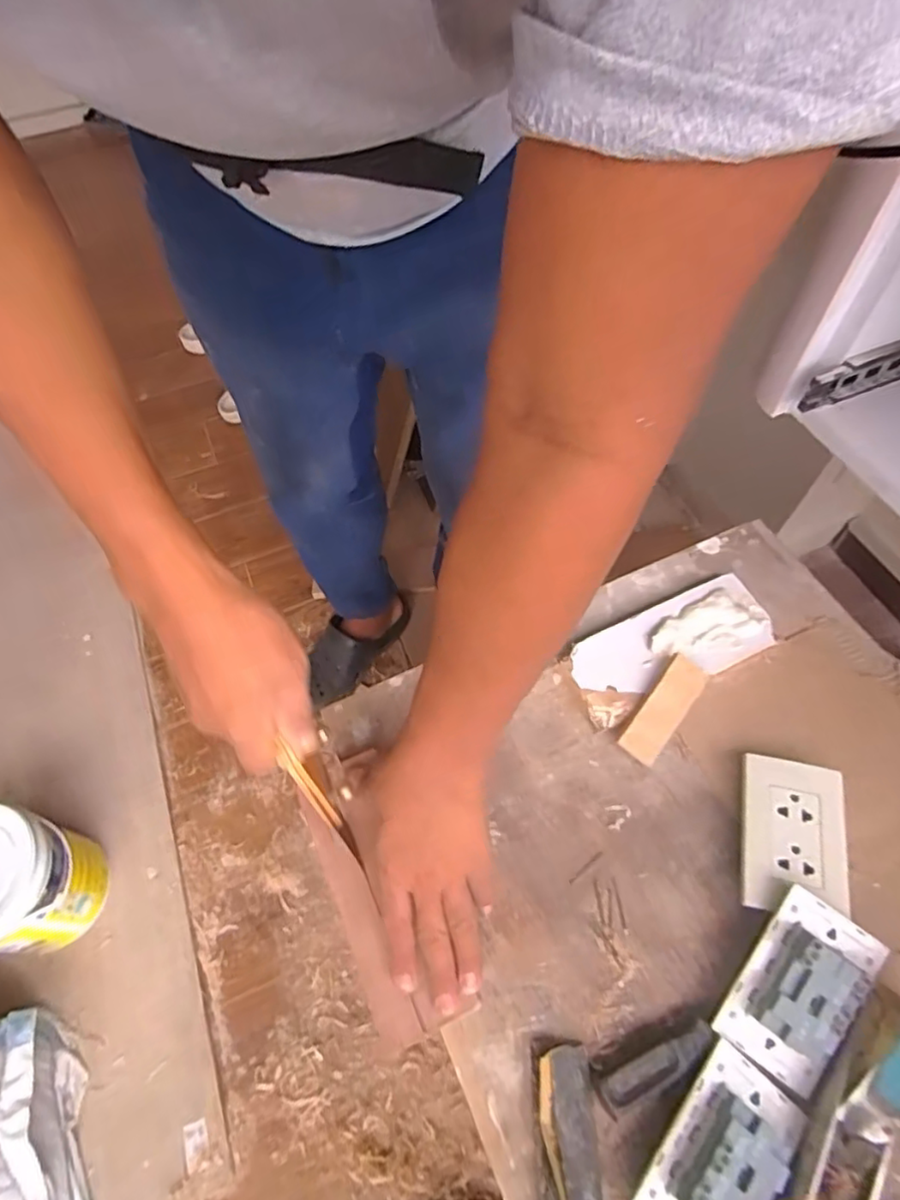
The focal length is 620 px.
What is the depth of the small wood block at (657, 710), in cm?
53.5
